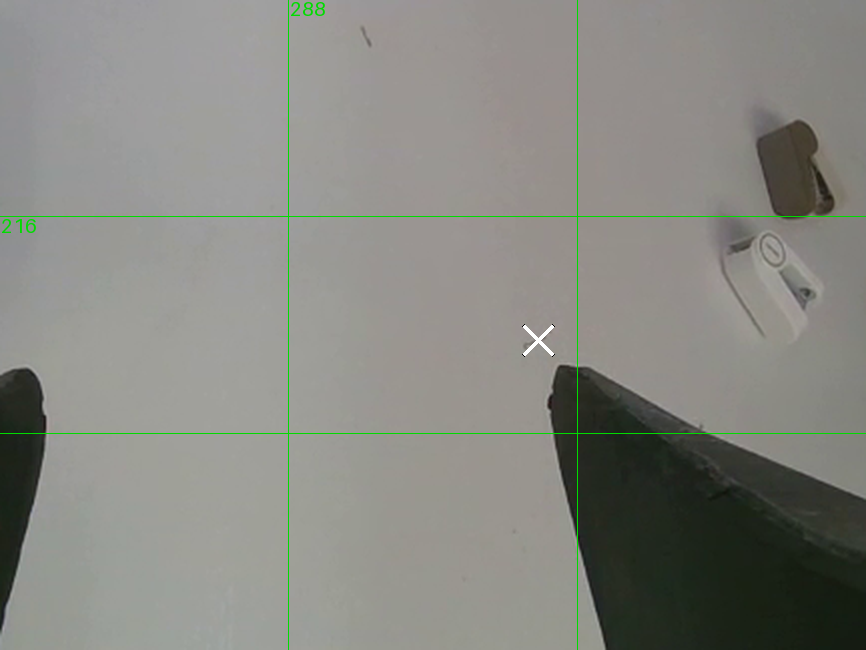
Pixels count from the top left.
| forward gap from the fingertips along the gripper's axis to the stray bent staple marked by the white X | 19 cm. |
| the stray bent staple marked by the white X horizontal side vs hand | Right. |
